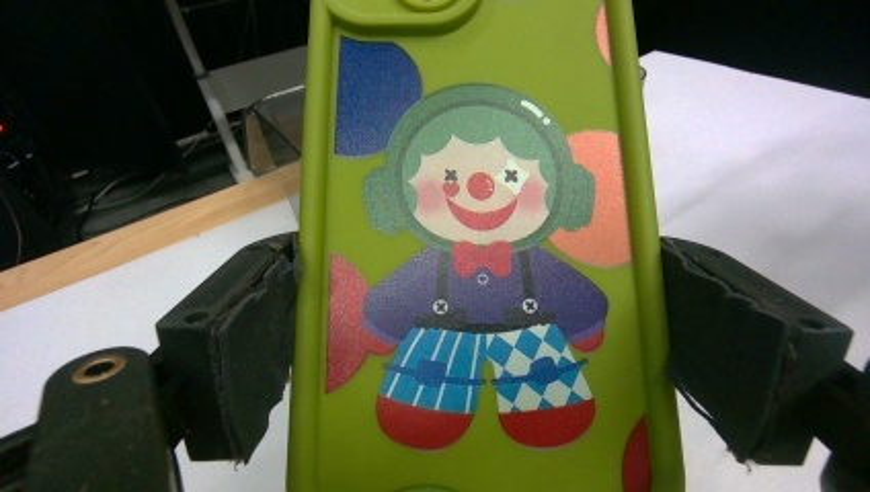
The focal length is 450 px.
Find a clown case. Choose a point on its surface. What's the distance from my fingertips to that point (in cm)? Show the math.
Where the fingertips would meet: at (472, 276), depth ≈ 11.4 cm
Clown case: at (483, 247), depth ≈ 8.8 cm
Forward = object depth - fingertip depth = 8.8 - 11.4 = -2.6 cm
Right of the fingertips ≈ 0.0 cm
Down from the fingertips ≈ -0.7 cm
Straight-line distance = √(forward² + right² + down²) = √((-2.6)² + 0.0² + (-0.7)²) = 2.7 cm
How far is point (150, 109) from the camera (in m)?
1.39
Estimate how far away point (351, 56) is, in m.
0.10
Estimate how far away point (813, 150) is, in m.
0.39
